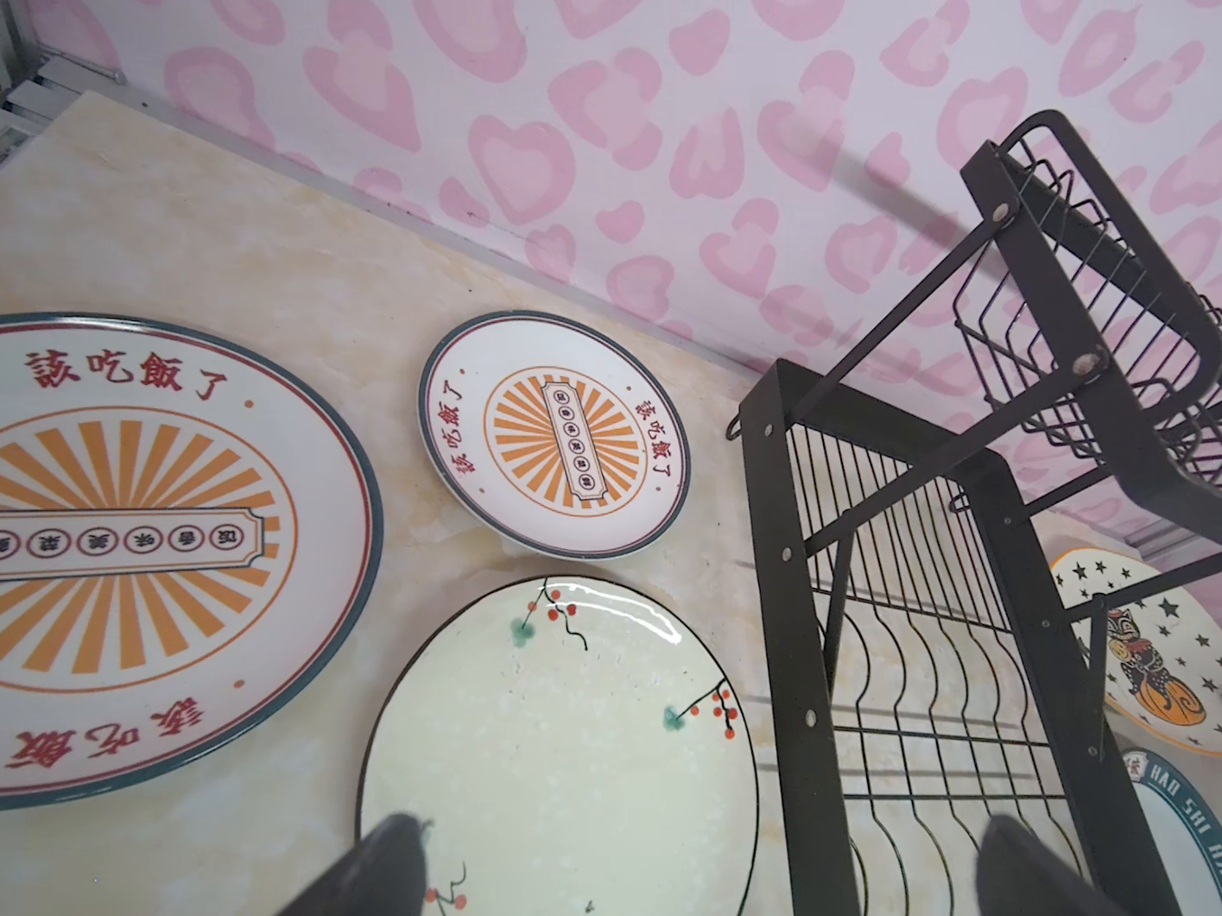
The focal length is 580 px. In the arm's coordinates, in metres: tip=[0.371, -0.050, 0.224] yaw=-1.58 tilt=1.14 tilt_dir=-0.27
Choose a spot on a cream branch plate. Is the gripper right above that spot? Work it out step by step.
Cream branch plate: pixel (559, 788)
Where the gripper would land: (446, 912)
Gap right in the picture ≈ 0.043 m
Gap up in the picture ≈ 0.049 m
Picture right, in the arm's axes = (cos(yaw), sin(yaw)) = (cos(-1.58), sin(-1.58)) = (-0.009, -1.000)
Picture up, in the arm's axes = (-sin(yaw), cos(yaw)) = (1.000, -0.009)
Move = gap right × picture right + gap up × picture up = 0.043 × (-0.009, -1.000) + 0.049 × (1.000, -0.009) = (0.049, -0.043) m
Goal = tip + move = (0.371, -0.050) + (0.049, -0.043) = (0.420, -0.093) m
Length of the move = √(0.049² + (-0.043)²) = 0.065 m
Lined up (within 0.02 m)? 0.065 ≥ 0.02, so no
